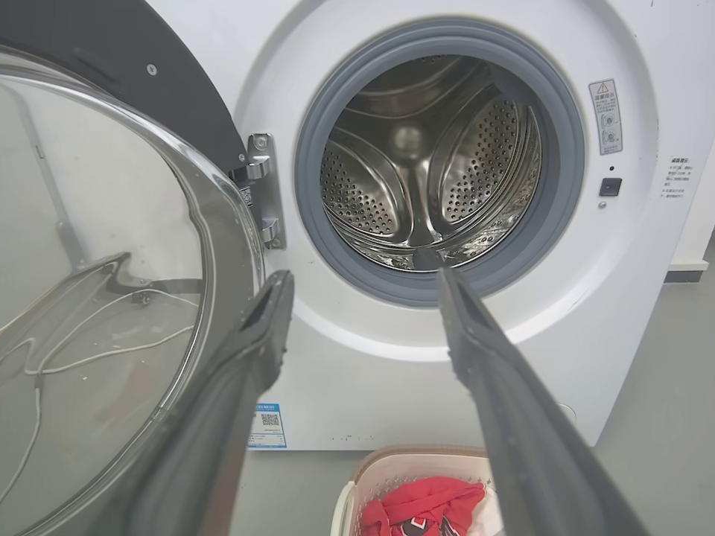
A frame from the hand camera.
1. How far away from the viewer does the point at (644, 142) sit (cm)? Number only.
38.5
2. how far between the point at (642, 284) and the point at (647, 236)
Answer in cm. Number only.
6.9
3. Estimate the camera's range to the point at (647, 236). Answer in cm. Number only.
42.1
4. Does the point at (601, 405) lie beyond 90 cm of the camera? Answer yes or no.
No.
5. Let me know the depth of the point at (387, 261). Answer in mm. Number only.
534
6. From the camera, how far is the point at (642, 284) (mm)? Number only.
452
